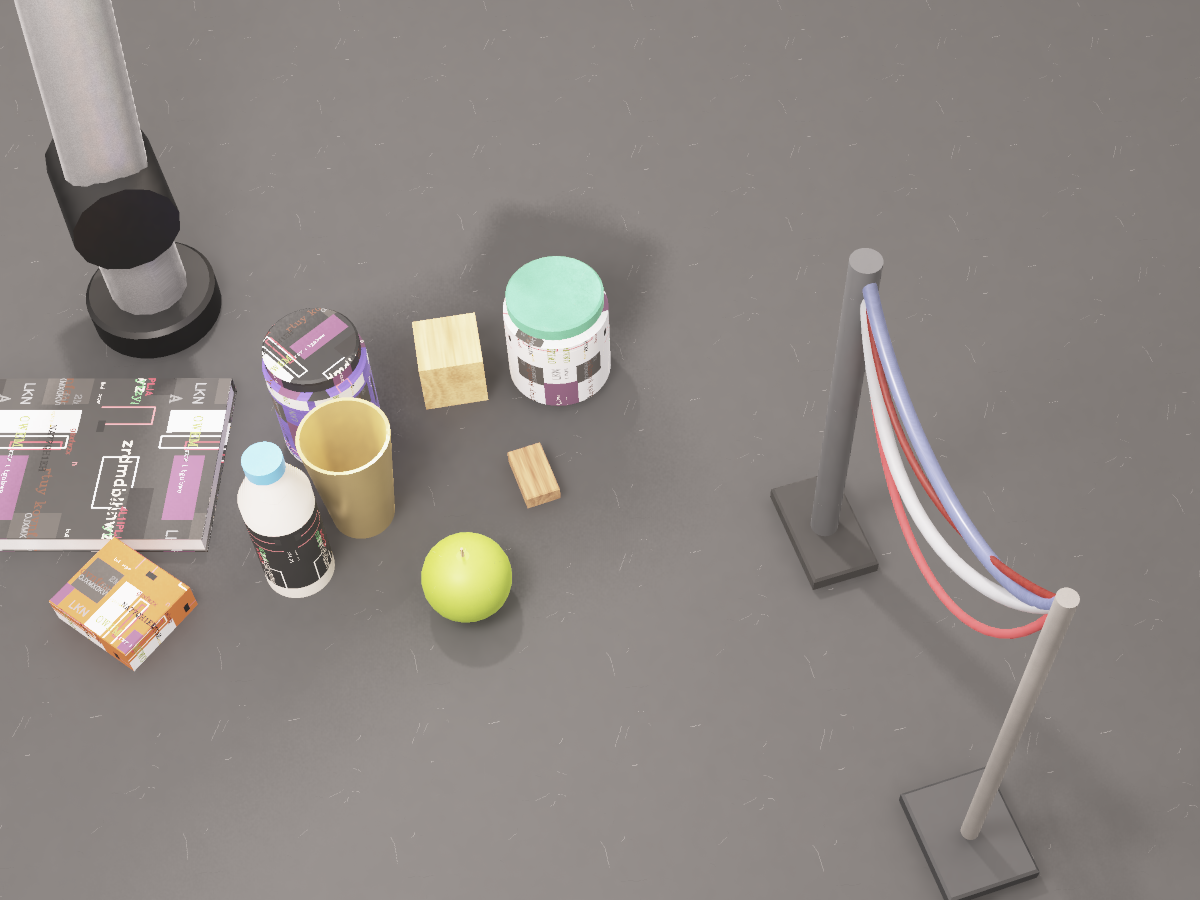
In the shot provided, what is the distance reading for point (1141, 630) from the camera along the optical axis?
125.8cm

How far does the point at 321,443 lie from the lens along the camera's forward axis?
4.232 feet

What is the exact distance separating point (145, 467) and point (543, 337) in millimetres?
347

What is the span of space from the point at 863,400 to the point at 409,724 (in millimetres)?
472

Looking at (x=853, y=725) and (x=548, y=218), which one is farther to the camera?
(x=548, y=218)

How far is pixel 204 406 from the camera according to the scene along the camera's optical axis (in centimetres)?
138.1

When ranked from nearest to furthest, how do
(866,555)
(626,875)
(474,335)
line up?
1. (626,875)
2. (866,555)
3. (474,335)

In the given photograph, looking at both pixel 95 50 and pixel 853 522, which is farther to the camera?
pixel 853 522

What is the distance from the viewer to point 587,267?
4.418ft

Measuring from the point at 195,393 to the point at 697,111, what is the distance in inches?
22.07

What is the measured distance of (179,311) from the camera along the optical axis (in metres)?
1.422

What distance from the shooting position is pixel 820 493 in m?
1.253

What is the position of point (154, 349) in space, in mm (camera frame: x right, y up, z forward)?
(-388, 88, 1424)

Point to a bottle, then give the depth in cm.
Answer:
(284, 523), 120.8 cm

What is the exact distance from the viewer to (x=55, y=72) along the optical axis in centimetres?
120.0

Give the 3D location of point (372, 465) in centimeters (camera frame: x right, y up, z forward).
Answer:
(-17.2, -1.2, 123.7)

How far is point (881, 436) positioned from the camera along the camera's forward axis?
43.08 inches

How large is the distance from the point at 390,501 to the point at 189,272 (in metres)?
0.312
